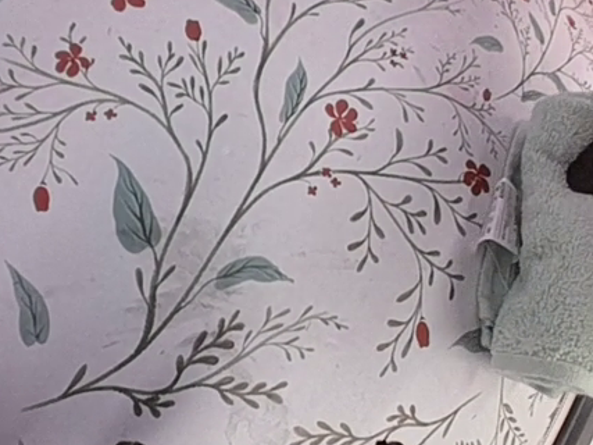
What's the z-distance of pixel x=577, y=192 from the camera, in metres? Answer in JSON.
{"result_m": 0.170}
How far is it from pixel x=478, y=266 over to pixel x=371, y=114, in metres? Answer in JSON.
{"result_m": 0.079}
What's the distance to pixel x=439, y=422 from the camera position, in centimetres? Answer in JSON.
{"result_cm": 17.9}
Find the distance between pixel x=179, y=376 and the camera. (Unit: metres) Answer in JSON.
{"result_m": 0.142}
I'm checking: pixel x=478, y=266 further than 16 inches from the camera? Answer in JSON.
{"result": false}
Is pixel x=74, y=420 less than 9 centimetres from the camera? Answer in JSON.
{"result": false}
